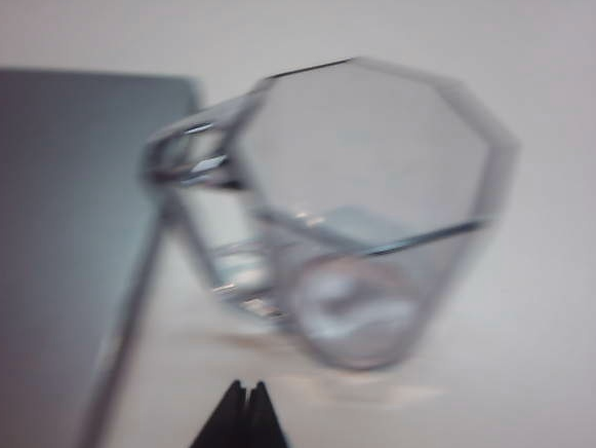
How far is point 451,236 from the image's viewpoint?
9.32 inches

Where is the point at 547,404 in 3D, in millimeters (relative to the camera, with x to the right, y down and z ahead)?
(98, 71, 186)

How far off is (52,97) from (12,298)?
0.450 ft

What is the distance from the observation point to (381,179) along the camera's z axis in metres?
0.261

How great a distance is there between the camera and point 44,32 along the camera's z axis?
36.1cm

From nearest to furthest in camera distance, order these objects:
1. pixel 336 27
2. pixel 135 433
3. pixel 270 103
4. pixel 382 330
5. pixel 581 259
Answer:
pixel 135 433, pixel 382 330, pixel 581 259, pixel 270 103, pixel 336 27

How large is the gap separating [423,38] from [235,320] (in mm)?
257

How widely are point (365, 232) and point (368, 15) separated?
0.701 ft

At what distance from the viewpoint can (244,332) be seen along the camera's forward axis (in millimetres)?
206

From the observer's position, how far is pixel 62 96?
0.914ft

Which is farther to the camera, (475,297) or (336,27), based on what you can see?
(336,27)

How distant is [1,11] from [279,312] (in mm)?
364

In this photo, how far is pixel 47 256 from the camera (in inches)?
8.23

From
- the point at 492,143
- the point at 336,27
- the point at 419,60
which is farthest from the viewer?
the point at 336,27

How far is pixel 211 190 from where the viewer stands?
25.8 cm

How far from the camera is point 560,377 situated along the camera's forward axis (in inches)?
7.58

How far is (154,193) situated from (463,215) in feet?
0.520

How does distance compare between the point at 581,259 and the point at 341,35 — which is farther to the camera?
the point at 341,35

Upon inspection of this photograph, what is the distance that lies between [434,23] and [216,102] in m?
0.183

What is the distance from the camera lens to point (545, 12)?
14.43 inches

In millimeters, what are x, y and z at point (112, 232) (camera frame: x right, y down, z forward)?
(-86, 4, 216)

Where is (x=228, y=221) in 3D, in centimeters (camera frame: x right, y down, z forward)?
(-3.7, -0.1, 24.5)

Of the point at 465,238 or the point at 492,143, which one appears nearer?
the point at 465,238
